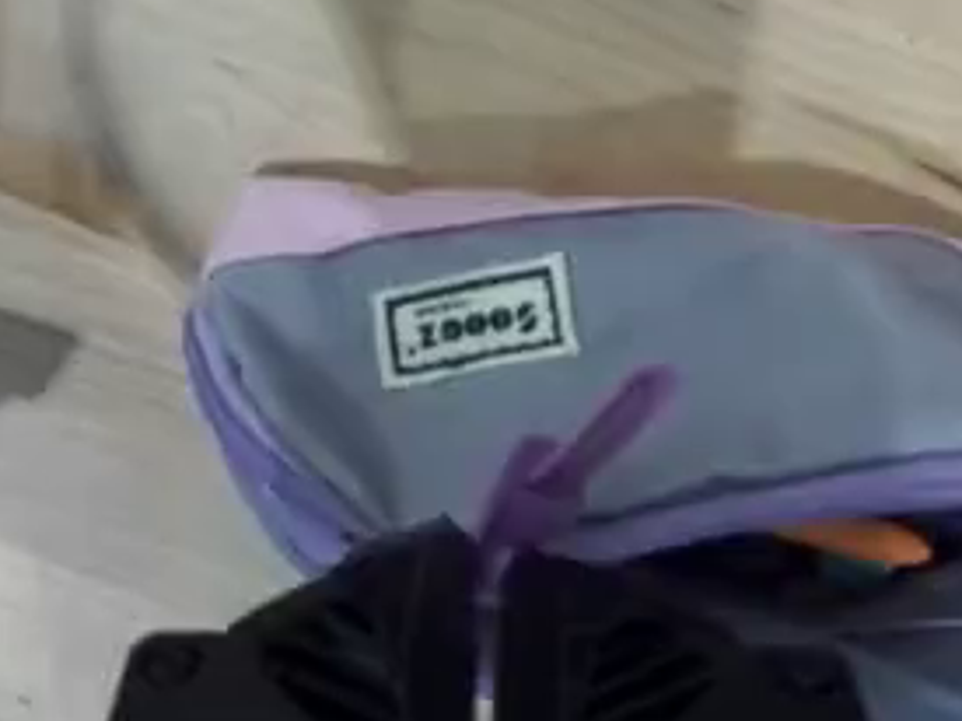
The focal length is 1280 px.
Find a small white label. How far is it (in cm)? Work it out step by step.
Location: (477, 320)
Edges: (378, 341), (567, 304)
Apparent size = sqrt((567 - 378)^2 + (341 - 304)^2) = 193 px
Real size: about 3.8 cm
Distance from the camera = focal length * real size / apparent size = 1280 * 3.8 / 193 = 25.2 cm
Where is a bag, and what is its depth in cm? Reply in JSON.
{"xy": [641, 383], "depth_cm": 23.8}
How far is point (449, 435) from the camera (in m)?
0.243
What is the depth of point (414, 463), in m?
0.243
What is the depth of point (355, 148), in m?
0.288
